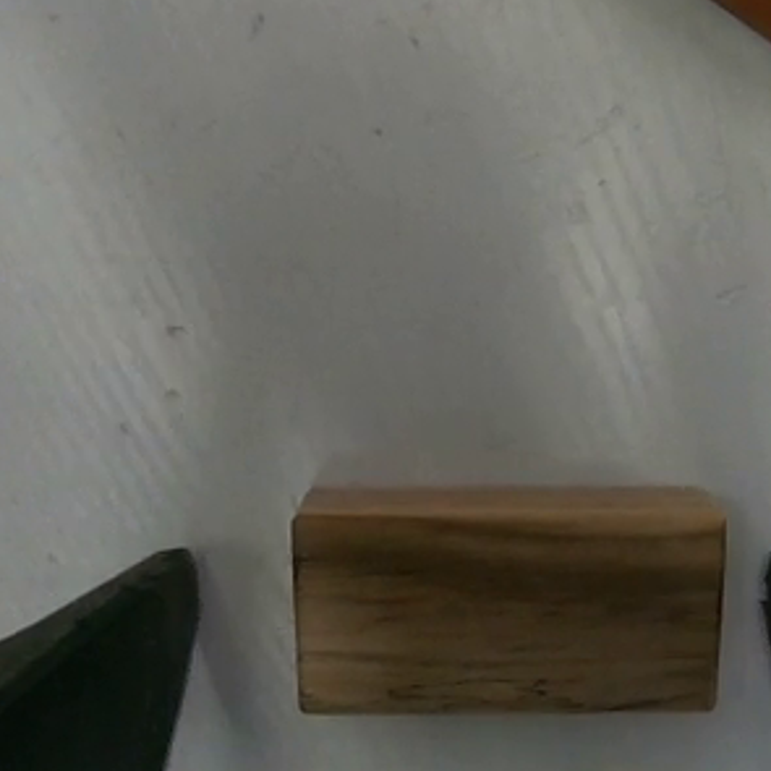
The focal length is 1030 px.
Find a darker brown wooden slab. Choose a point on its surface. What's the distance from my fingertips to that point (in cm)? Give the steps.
Where the fingertips would meet: pixel (487, 548), depth: about 14.9 cm
Darker brown wooden slab: pixel (503, 597), depth: about 14.2 cm
Ahead = object depth - fingertip depth = 14.2 - 14.9 = -0.7 cm
Right of the fingertips: about 0.2 cm
Down from the fingertips: about 0.6 cm
Distance = sqrt(ahead^2 + right^2 + down^2) = sqrt((-0.7)^2 + 0.2^2 + 0.6^2) = 0.9 cm
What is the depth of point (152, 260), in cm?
14.6
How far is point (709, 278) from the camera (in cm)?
14.8
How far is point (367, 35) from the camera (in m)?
0.140
